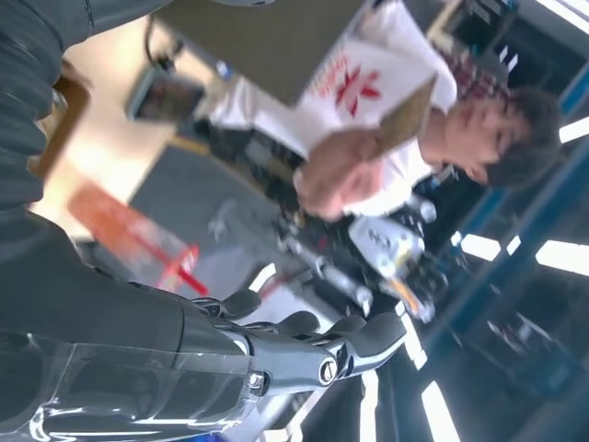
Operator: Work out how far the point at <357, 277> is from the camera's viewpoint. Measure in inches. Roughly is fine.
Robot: Approx. 86 inches
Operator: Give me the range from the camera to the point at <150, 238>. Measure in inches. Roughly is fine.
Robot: Approx. 23 inches
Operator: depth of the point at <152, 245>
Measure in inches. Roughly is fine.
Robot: Approx. 22 inches
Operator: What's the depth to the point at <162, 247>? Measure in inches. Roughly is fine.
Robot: Approx. 22 inches
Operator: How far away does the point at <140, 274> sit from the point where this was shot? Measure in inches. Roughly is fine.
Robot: Approx. 22 inches
